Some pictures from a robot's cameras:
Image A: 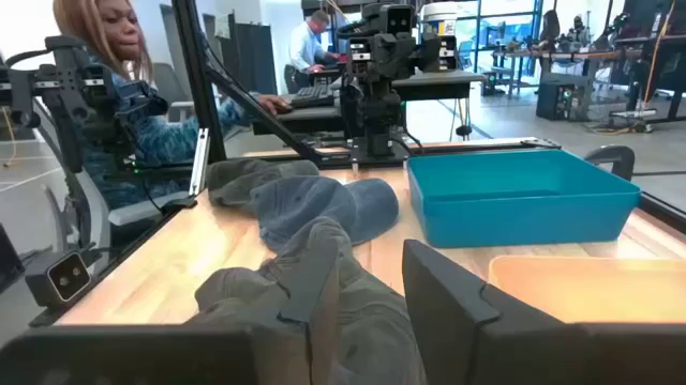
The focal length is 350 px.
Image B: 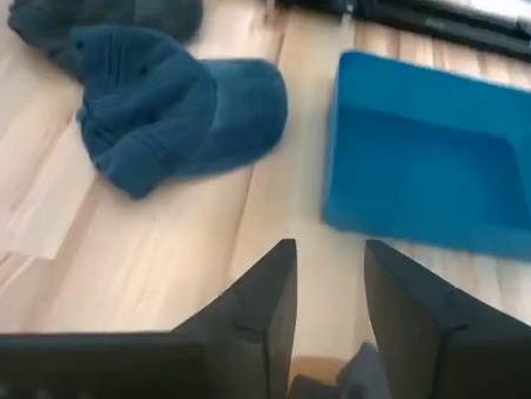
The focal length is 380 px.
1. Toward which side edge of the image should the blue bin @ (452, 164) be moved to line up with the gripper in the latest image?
Left
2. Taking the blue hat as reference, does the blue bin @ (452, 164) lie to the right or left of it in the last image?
Right
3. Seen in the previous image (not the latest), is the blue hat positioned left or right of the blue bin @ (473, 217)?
Left
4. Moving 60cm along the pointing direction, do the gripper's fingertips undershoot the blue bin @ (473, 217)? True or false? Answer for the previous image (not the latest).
False
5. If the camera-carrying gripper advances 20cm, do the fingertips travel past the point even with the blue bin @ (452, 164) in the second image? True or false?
False
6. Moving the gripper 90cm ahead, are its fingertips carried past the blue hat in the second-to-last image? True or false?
True
